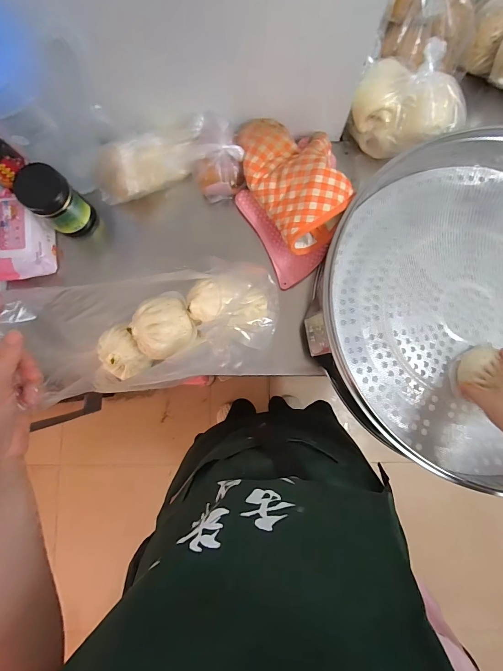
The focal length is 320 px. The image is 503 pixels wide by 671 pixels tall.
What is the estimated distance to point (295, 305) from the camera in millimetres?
562

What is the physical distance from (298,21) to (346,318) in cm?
52.2

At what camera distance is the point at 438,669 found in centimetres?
14.8

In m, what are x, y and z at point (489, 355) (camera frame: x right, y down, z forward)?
(0.358, 0.031, 0.486)

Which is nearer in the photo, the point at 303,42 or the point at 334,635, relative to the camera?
the point at 334,635

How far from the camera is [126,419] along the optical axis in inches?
51.22

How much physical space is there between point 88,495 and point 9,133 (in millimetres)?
1262

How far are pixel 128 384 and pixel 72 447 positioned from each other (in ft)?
3.77

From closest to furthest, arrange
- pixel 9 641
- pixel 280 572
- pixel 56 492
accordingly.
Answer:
pixel 280 572 → pixel 9 641 → pixel 56 492

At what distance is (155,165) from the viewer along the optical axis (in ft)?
1.67

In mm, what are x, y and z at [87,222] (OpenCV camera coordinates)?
(-278, -191, 546)

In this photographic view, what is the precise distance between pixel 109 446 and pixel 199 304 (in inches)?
42.55

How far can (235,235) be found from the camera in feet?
2.08

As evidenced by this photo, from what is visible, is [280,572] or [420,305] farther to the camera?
[420,305]

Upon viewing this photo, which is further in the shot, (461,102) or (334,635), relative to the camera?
(461,102)

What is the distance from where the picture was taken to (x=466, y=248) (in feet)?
1.78

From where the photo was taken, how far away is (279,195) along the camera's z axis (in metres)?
0.49

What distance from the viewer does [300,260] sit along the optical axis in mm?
523

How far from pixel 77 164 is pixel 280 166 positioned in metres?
0.34

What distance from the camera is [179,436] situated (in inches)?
51.34

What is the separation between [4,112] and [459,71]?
71.1cm

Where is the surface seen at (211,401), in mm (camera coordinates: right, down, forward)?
(-164, 269, 1323)

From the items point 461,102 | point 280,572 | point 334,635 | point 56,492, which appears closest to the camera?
point 334,635
